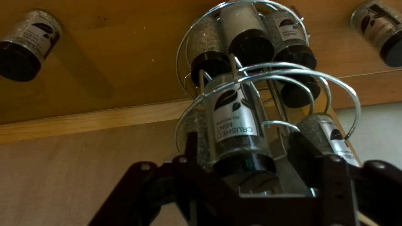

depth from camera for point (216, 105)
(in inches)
Approx. 7.1 inches

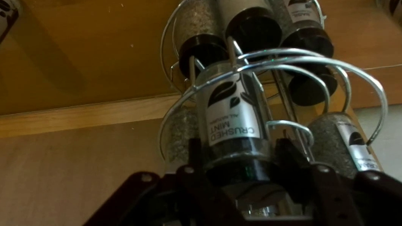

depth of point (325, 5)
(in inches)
Approx. 12.5 inches

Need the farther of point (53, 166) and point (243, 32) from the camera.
Point (53, 166)

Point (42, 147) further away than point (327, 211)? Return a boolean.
True

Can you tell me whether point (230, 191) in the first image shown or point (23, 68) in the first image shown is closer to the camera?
Point (230, 191) in the first image shown

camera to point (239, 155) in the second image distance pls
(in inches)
Approx. 5.6 inches

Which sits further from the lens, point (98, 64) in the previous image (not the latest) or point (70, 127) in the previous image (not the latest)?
Point (70, 127) in the previous image (not the latest)

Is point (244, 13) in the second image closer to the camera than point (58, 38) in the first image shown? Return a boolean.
True

